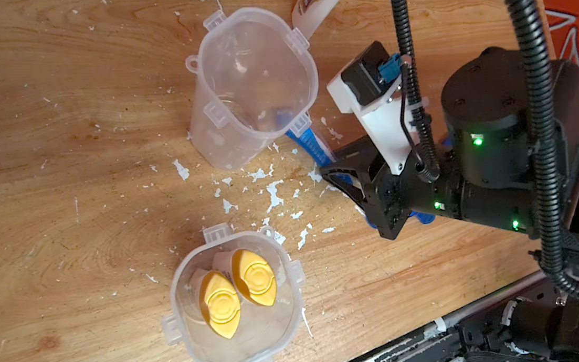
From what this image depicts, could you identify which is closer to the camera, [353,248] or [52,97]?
[52,97]

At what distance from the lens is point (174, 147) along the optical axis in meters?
0.35

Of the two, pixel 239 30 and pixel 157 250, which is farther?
pixel 157 250

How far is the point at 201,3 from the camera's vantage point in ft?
1.28

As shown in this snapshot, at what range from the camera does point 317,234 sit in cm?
38.8

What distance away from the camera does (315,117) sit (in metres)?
0.41

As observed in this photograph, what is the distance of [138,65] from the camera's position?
356 millimetres

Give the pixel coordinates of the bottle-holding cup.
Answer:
(232, 361)

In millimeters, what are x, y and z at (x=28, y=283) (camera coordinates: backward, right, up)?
(-292, -213, -80)

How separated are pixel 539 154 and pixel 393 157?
0.396 ft

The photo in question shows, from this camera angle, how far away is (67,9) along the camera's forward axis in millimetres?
343

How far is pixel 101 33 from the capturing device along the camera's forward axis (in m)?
0.35

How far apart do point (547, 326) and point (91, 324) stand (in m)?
0.50

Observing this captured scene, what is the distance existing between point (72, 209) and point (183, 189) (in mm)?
93

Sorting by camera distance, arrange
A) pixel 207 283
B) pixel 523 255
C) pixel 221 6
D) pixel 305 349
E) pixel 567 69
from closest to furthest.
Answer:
pixel 567 69 < pixel 207 283 < pixel 305 349 < pixel 221 6 < pixel 523 255

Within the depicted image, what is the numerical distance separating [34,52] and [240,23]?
7.97 inches

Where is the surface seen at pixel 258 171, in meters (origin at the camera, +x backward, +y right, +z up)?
(-0.377, -0.032, 0.007)

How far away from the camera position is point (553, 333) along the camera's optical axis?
0.40 meters
